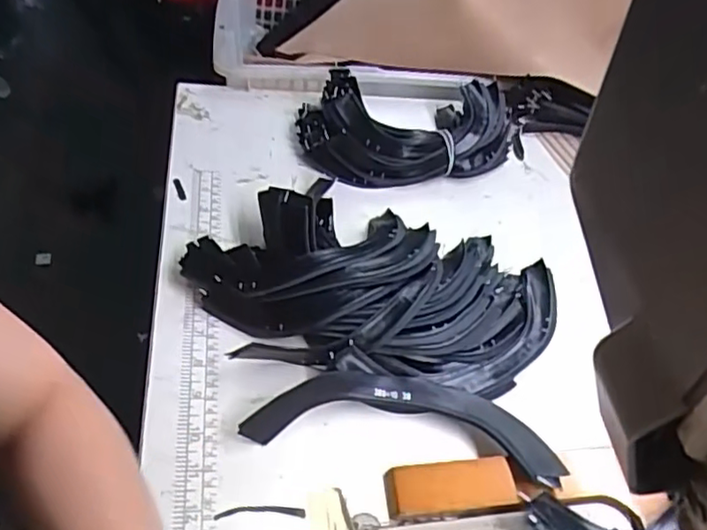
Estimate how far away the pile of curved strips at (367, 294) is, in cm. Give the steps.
Edge pixels: (181, 258), (557, 320)
Real size ≈ 29.4 cm
Apparent size = √((557 − 181)² + (320 − 258)²) = 381 px
Focal length ≈ 640 px
Distance = focal length × real size ÷ apparent size = 640 × 29.4 ÷ 381 = 49.4 cm
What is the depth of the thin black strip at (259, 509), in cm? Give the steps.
Edge pixels: (215, 514), (305, 512)
Real size ≈ 5.5 cm
Apparent size = √((305 − 215)² + (514 − 512)²) = 90 px
Distance = focal length × real size ÷ apparent size = 640 × 5.5 ÷ 90 = 39.1 cm
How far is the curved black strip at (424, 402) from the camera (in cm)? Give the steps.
Edge pixels: (239, 424), (569, 474)
Real size ≈ 22.4 cm
Apparent size = √((569 − 239)² + (474 − 424)²) = 334 px
Distance = focal length × real size ÷ apparent size = 640 × 22.4 ÷ 334 = 42.9 cm
